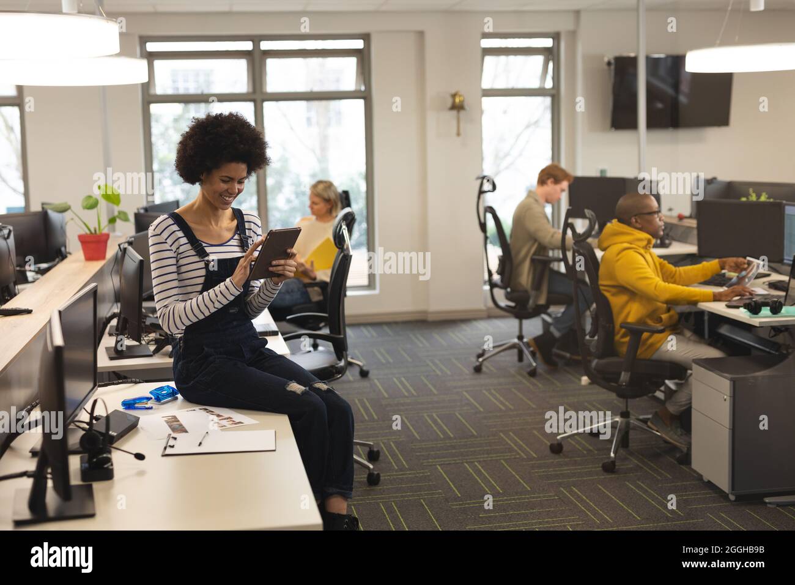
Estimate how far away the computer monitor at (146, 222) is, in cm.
509.4
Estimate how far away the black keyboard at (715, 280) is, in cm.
457.4
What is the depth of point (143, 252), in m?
4.262
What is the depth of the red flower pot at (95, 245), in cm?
482.8
